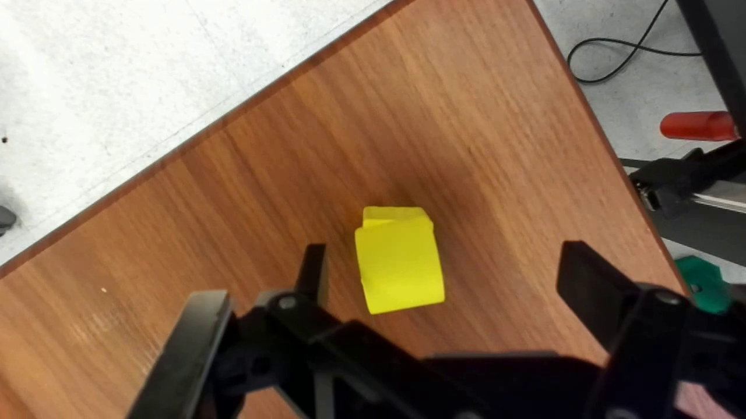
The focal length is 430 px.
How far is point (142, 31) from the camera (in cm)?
88.5
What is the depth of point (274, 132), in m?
0.20
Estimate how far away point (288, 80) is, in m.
0.19
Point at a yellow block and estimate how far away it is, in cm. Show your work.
Location: (394, 237)
Opposite edges: (358, 262), (437, 248)
Span in pixels = sqrt((437 - 358)**2 + (262 - 248)**2) = 80 px
True span ~ 2.9 cm
Distance from the camera = focal length * true span / span in pixels = 430 * 2.9 / 80 = 15.6 cm
